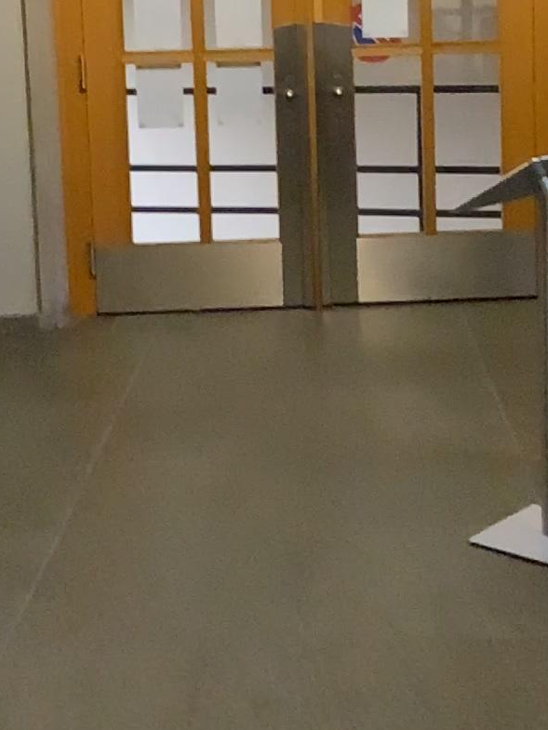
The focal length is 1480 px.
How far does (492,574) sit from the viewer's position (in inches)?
153

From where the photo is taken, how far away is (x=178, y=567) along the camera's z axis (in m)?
4.01

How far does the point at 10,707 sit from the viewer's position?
3.34 metres

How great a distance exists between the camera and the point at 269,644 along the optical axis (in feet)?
11.7

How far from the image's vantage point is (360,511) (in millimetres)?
4343

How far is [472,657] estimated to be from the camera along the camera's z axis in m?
3.44
